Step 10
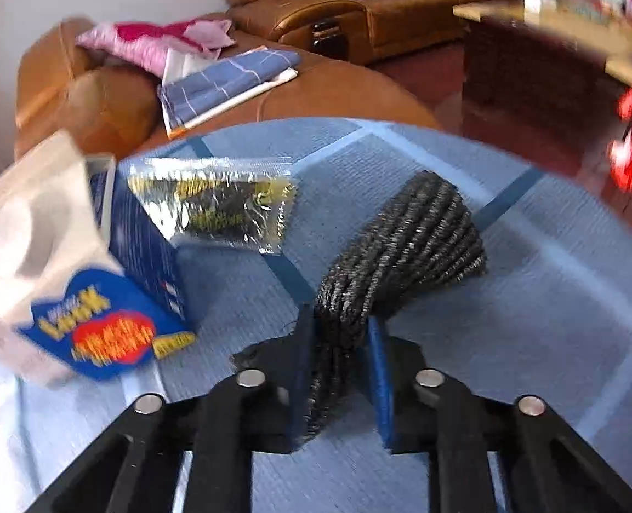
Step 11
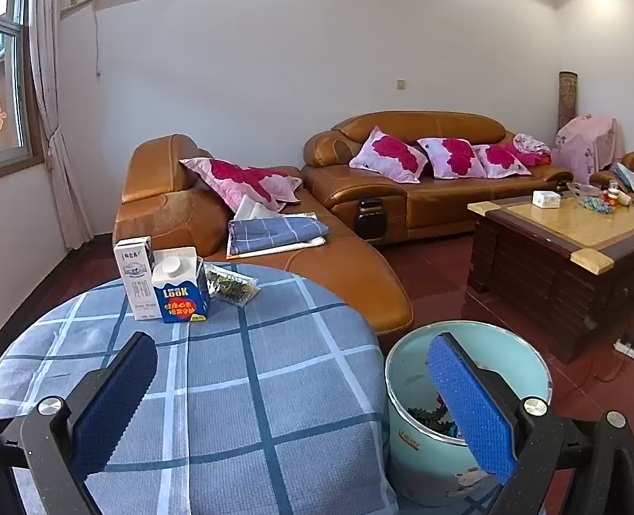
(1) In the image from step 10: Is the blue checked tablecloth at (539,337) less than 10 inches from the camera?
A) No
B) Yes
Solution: B)
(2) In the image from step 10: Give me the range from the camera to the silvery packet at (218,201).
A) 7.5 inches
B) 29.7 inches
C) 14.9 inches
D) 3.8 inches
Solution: A)
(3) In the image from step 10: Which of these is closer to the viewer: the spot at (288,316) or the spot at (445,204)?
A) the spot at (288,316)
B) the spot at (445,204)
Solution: B)
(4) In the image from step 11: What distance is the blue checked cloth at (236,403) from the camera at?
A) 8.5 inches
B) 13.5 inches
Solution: B)
